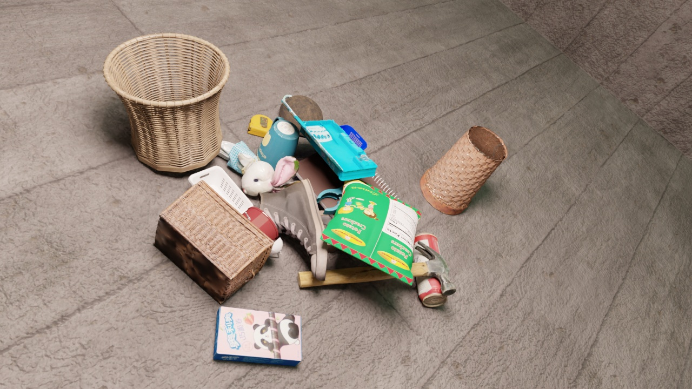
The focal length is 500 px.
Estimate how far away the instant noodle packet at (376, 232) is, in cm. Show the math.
Endpoints: (322, 231), (413, 276)
Physical span ≈ 21.2 cm
Apparent span = √((413 − 322)² + (276 − 231)²) = 102 px
Depth = focal length × physical span / apparent span = 500 × 21.2 / 102 = 103.9 cm
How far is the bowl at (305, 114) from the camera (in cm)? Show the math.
Endpoints: (287, 95), (321, 119)
Physical span ≈ 11.0 cm
Apparent span = √((321 − 287)² + (119 − 95)²) = 42 px
Depth = focal length × physical span / apparent span = 500 × 11.0 / 42 = 131.0 cm
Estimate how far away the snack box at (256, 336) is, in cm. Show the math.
Endpoints: (215, 334), (301, 340)
Physical span ≈ 15.5 cm
Apparent span = √((301 − 215)² + (340 − 334)²) = 86 px
Depth = focal length × physical span / apparent span = 500 × 15.5 / 86 = 90.1 cm
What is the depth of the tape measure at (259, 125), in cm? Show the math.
Endpoints: (249, 122), (270, 128)
Physical span ≈ 5.4 cm
Apparent span = √((270 − 249)² + (128 − 122)²) = 22 px
Depth = focal length × physical span / apparent span = 500 × 5.4 / 22 = 122.7 cm
